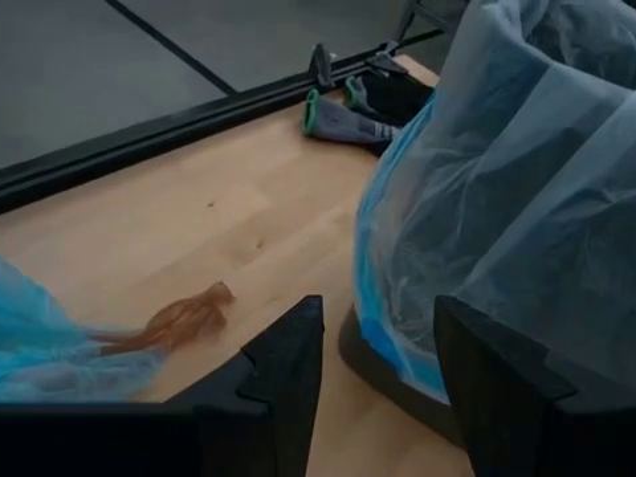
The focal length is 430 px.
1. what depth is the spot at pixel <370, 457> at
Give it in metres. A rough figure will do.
0.34 metres.
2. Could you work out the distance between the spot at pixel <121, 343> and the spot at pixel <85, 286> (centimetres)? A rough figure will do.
Straight line: 10 centimetres.
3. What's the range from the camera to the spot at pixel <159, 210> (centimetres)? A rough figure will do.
45 centimetres, roughly.
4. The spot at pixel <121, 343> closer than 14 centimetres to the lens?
no
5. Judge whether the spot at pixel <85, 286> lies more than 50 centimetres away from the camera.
no
